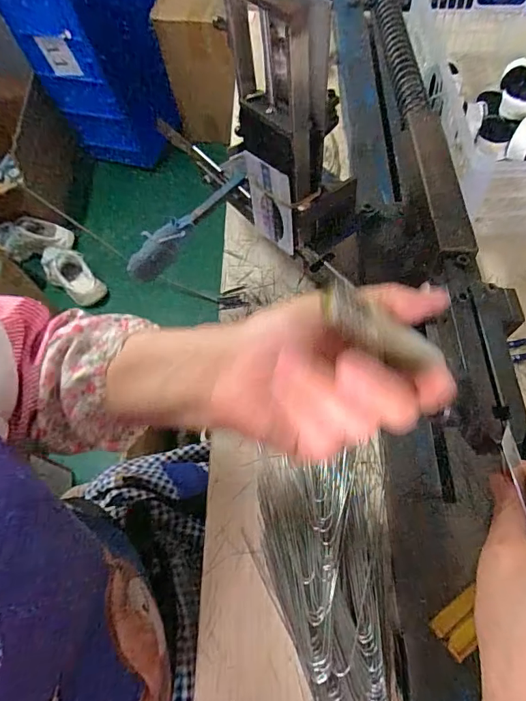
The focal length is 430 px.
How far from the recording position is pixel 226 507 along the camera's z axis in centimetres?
38.6

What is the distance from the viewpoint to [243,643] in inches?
13.32

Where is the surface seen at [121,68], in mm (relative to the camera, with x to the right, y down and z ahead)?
(-393, -824, 1384)

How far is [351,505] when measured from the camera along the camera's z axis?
1.147 feet

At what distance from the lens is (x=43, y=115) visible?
1.58 meters

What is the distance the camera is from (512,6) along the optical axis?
575 millimetres

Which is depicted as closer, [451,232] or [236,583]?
[451,232]

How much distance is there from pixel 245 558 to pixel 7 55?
1.70 meters

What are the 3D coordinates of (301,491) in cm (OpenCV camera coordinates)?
(3.8, 12.7, 37.2)

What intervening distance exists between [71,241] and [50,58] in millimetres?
533

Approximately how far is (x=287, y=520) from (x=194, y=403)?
0.597ft

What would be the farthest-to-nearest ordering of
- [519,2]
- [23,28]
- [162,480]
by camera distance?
[23,28]
[519,2]
[162,480]

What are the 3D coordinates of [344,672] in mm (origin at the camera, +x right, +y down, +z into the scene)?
(62, 237, 297)

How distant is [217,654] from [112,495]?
0.19 m

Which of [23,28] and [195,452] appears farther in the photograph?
[23,28]

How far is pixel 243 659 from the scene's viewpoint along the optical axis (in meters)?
0.33

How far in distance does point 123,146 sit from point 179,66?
412mm

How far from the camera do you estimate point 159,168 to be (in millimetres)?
1614

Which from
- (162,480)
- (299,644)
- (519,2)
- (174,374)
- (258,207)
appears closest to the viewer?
(174,374)

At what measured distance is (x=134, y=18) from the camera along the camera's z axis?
52.45 inches

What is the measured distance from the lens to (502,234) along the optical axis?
480 millimetres

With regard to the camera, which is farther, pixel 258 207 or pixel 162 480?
pixel 162 480

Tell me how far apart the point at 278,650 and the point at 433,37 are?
2.619 ft
